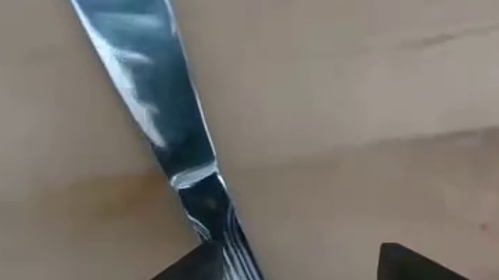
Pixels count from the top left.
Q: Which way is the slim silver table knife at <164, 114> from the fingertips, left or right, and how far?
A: 3.3 cm to the left
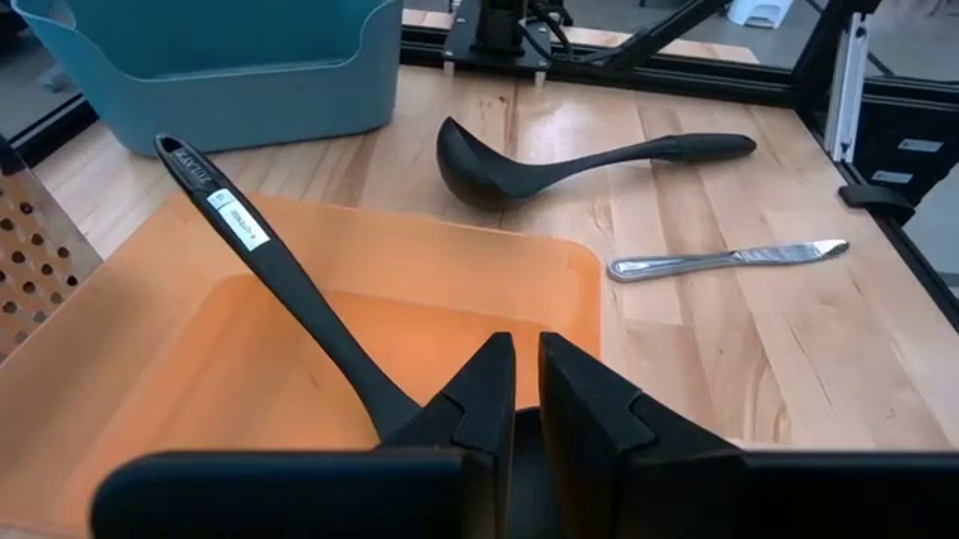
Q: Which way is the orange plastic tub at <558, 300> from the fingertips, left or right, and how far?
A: 4.0 cm to the right
